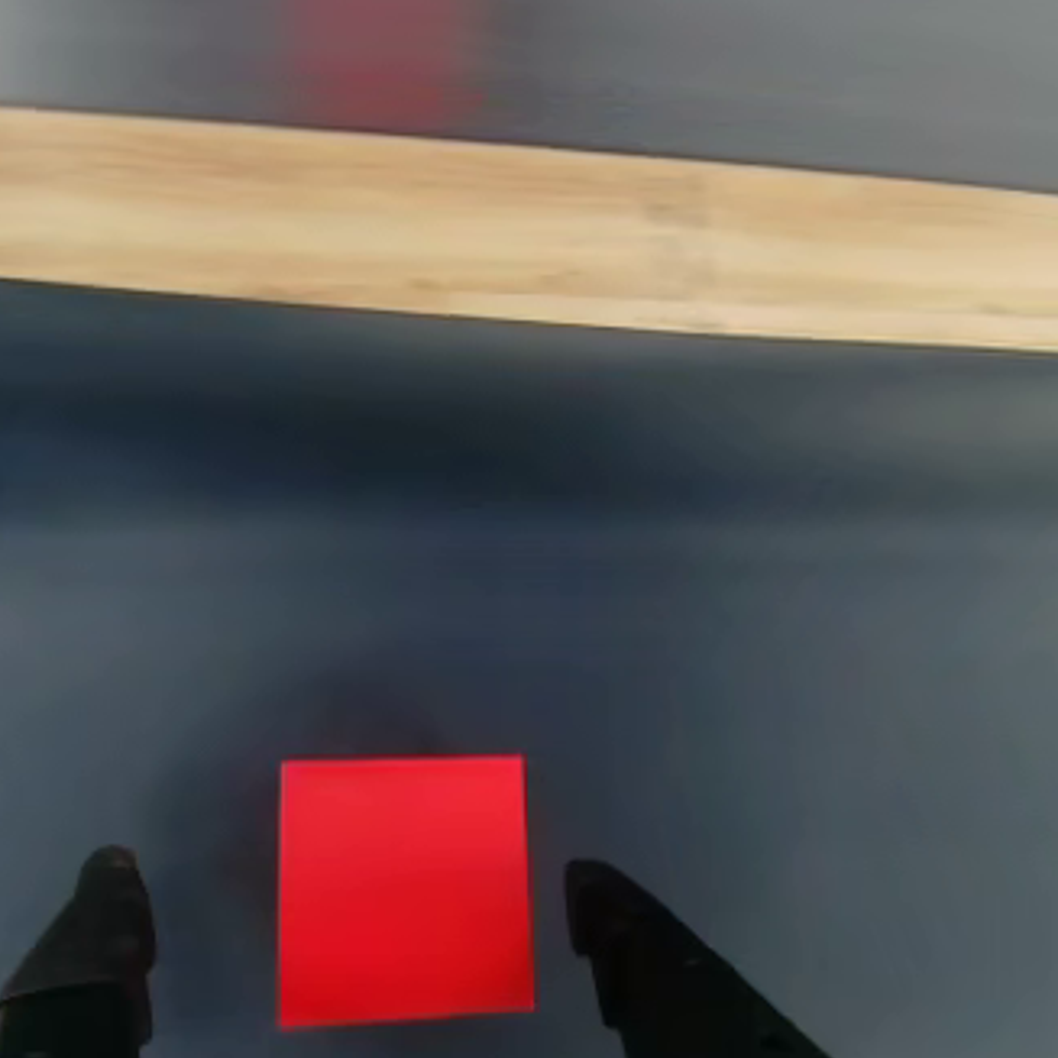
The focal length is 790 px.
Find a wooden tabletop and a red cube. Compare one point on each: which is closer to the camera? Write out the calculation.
Wooden tabletop: pixel (710, 231), depth ≈ 109.8 cm
Red cube: pixel (402, 884), depth ≈ 9.4 cm
Comparison: 9.4 < 109.8
Answer: red cube
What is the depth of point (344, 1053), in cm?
11.8
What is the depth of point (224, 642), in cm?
12.8
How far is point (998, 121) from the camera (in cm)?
7.7
